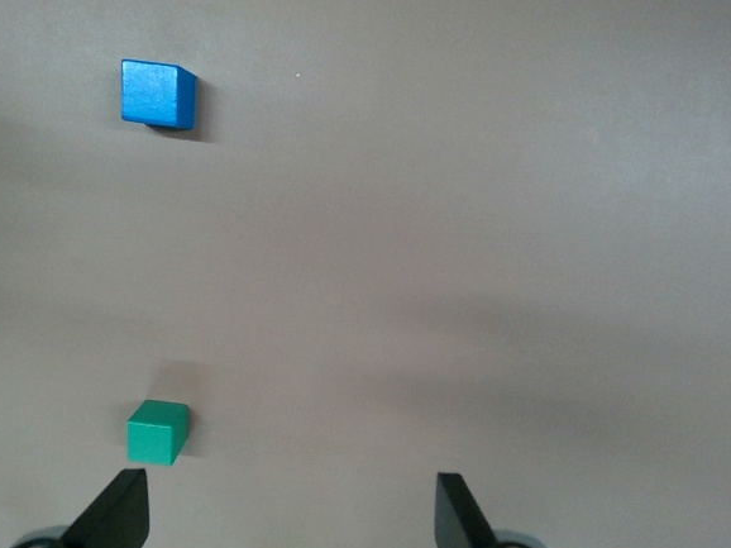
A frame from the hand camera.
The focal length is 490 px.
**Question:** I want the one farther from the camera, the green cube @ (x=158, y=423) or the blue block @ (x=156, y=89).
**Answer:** green cube

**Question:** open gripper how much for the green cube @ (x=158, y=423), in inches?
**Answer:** 2.5

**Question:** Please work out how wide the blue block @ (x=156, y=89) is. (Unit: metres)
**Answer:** 0.061

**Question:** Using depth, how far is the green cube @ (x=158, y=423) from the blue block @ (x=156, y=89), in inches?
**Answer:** 12.7

